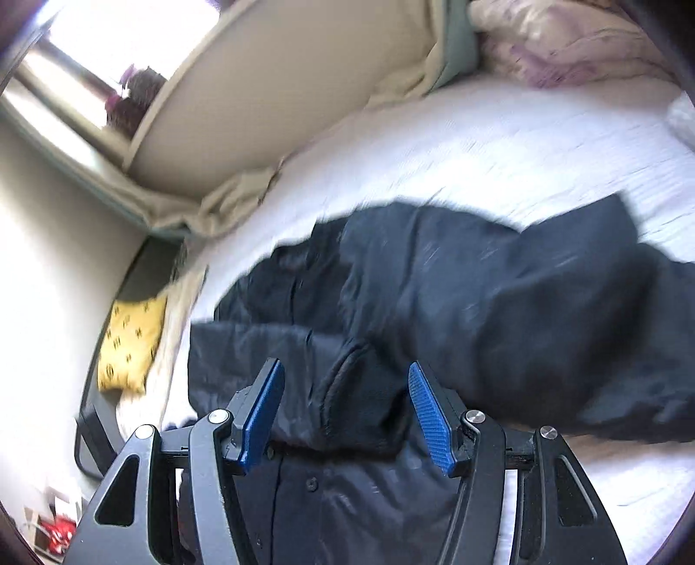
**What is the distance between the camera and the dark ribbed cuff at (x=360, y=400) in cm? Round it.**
22

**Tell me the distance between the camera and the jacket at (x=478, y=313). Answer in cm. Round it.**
16

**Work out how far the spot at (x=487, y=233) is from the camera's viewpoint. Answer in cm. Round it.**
21

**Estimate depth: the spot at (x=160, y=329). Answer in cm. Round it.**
74

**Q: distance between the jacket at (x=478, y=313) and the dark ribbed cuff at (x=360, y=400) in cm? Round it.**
13

